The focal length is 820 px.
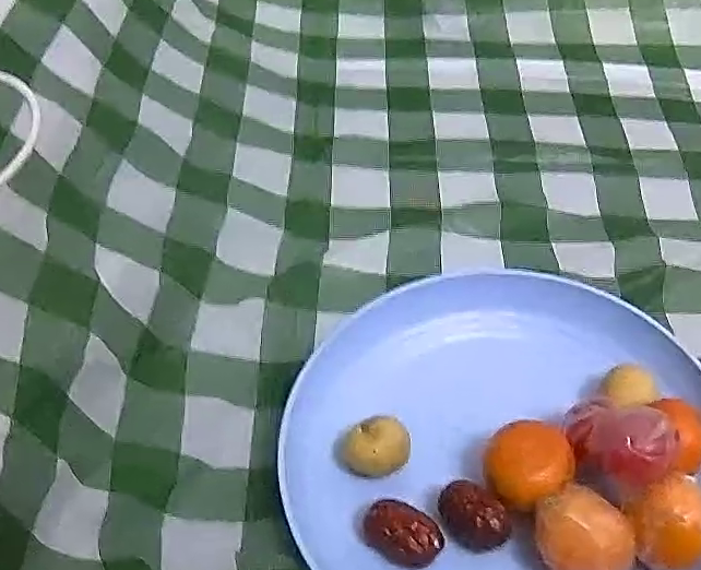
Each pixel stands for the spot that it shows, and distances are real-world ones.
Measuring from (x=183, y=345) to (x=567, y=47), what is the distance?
1.197 feet

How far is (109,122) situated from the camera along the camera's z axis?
0.400 m

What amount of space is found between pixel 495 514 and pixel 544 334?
0.106 metres

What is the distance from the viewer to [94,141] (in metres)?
0.383

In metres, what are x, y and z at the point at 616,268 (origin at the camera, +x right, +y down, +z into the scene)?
(0.142, -0.012, 0.421)

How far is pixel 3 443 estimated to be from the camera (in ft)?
0.814

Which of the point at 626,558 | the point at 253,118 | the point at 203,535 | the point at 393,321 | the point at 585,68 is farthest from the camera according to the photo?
the point at 585,68

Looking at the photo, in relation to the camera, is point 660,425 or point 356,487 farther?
point 356,487

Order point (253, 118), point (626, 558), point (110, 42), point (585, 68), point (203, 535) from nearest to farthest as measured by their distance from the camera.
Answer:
1. point (626, 558)
2. point (203, 535)
3. point (110, 42)
4. point (253, 118)
5. point (585, 68)

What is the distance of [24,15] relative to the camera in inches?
14.78

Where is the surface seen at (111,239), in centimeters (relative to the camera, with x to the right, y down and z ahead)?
(-10.9, -2.3, 36.4)

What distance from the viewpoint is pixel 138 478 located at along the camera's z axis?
1.030 feet

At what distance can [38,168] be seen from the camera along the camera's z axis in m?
0.342

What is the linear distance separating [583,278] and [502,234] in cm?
5.2

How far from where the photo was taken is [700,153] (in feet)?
1.599

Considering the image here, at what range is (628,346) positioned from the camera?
36.8 centimetres

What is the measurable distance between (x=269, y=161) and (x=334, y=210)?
5.1cm

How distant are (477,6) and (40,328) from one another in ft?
1.399

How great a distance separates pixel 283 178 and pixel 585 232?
0.173m

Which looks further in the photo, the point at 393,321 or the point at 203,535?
the point at 393,321

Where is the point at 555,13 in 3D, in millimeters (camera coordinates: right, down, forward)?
(155, -208, 578)

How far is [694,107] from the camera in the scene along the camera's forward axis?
519 millimetres
